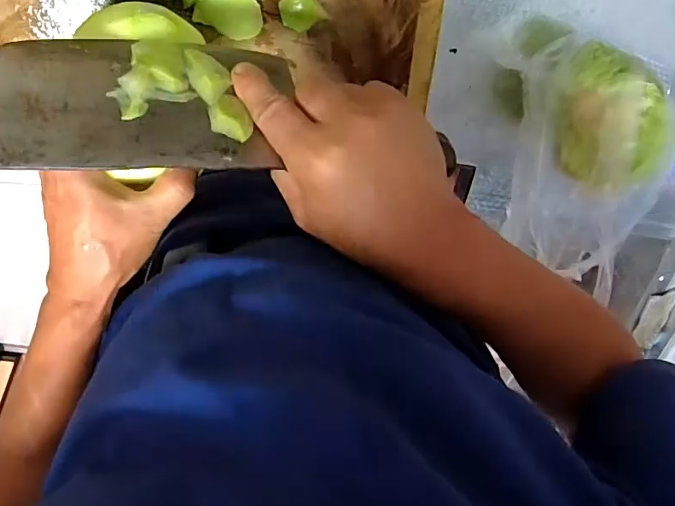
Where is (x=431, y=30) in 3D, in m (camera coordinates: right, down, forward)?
(0.097, -0.196, 0.447)

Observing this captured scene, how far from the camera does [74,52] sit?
27.3cm

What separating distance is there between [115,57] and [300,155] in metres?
0.134

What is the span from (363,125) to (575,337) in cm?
19.4

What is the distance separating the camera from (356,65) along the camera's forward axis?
457 mm

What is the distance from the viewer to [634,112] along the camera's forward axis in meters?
0.432

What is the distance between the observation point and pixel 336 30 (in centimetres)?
43.3

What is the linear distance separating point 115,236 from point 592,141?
44.9cm

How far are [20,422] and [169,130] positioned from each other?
0.225m

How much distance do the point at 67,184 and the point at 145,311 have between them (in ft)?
0.307

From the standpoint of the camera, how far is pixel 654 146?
1.399 feet

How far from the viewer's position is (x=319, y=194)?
0.920ft

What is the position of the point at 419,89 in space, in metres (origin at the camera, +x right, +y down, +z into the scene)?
(0.084, -0.150, 0.479)

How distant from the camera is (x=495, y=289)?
30.4 centimetres

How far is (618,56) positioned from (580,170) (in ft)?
0.404

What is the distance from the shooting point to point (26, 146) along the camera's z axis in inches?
8.96

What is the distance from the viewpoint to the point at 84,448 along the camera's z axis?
260 mm

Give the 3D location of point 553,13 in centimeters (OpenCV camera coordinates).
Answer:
(25.7, -24.8, 50.1)
